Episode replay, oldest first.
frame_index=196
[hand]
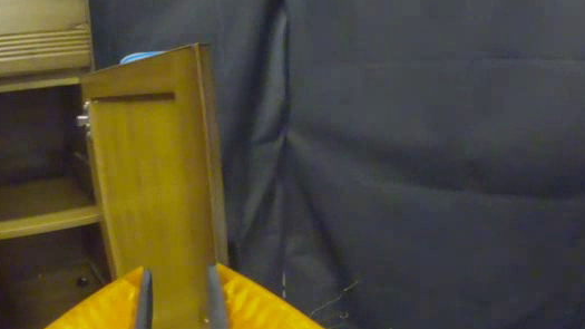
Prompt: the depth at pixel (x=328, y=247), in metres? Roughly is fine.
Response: 1.11

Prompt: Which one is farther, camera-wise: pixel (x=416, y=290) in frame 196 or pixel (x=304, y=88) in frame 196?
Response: pixel (x=304, y=88) in frame 196

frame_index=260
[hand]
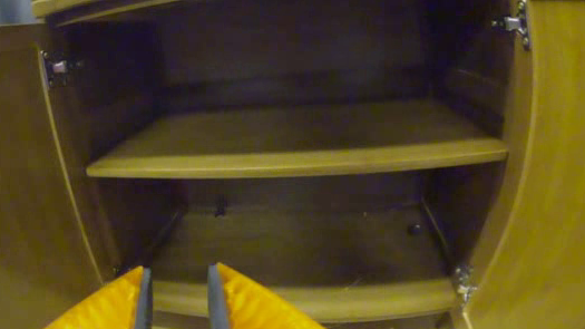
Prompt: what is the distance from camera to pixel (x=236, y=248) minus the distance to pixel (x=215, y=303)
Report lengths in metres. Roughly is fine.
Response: 0.58

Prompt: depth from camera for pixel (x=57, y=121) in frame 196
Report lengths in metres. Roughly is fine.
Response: 0.66

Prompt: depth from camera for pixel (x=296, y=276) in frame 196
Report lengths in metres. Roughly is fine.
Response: 1.20

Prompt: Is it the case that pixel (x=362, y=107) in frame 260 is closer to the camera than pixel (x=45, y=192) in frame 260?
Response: no

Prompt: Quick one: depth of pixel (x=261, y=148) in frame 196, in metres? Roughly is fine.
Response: 1.16

